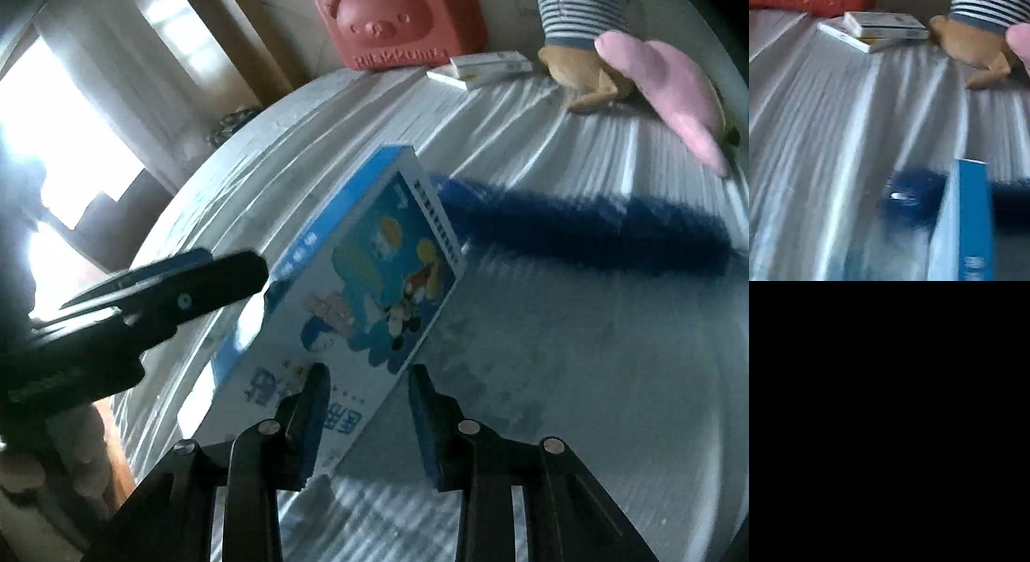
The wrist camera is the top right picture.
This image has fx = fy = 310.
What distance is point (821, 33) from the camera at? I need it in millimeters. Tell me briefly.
The camera sees point (821, 33) at a depth of 466 millimeters.

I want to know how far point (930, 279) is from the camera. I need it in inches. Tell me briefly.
From the lens, point (930, 279) is about 8.1 inches away.

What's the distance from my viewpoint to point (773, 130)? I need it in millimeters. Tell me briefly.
Point (773, 130) sits 293 millimeters from the camera.

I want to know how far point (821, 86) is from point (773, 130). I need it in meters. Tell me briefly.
The vector from point (821, 86) to point (773, 130) has a length of 0.093 meters.

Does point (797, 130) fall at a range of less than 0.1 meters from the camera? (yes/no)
No.

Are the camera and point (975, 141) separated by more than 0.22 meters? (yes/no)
Yes.

